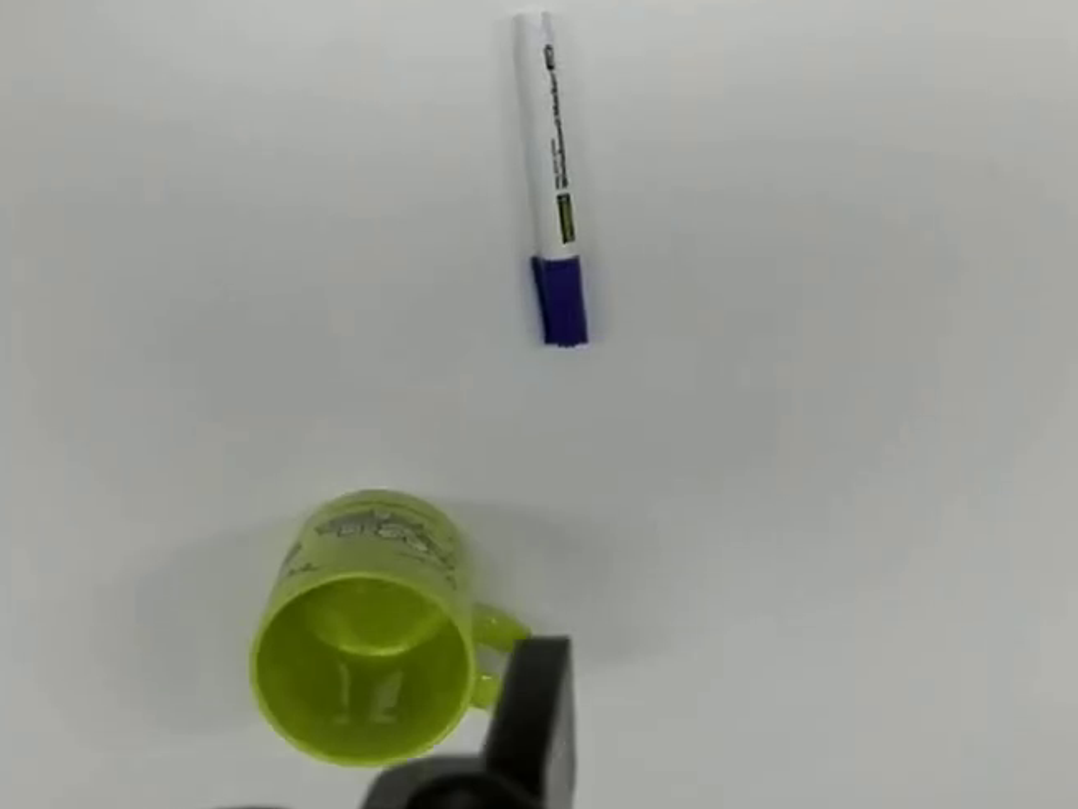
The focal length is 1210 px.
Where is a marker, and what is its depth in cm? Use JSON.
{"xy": [557, 267], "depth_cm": 50.7}
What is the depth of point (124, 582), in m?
0.538
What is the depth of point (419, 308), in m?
0.516
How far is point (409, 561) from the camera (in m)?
0.473
